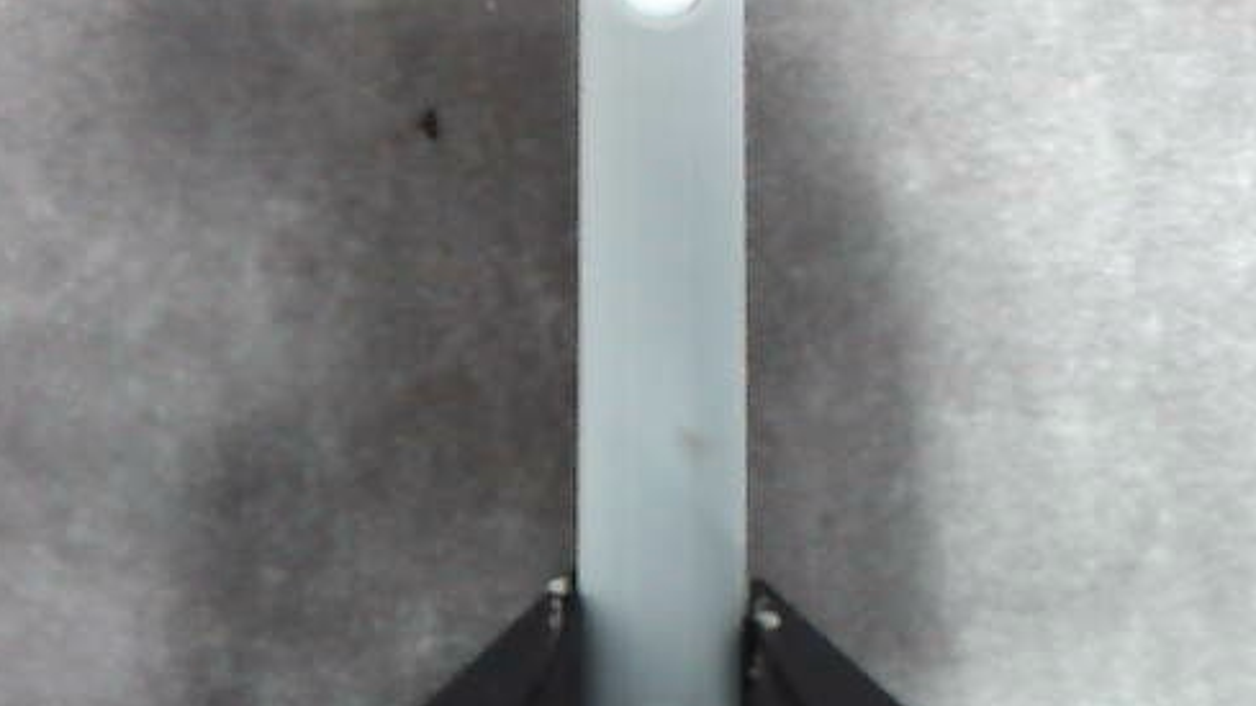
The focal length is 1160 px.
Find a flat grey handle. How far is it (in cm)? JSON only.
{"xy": [658, 412], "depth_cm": 11.9}
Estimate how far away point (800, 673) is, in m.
0.106
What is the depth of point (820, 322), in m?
0.157
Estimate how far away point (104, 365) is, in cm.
13.9
